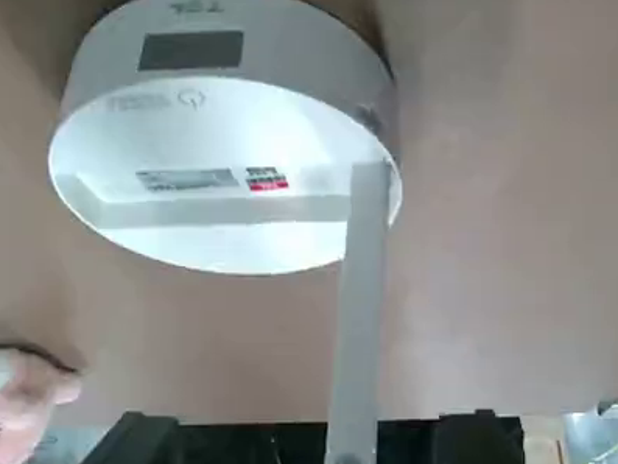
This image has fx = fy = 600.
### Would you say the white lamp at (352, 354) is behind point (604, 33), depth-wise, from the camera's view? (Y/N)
N

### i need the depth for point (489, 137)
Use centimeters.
About 23 centimeters from the camera.

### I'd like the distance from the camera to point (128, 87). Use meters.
0.16 meters from the camera.

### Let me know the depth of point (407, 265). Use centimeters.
33 centimeters from the camera.

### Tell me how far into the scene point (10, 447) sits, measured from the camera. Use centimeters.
About 43 centimeters.

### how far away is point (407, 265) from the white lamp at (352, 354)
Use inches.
Around 7 inches, point to point.

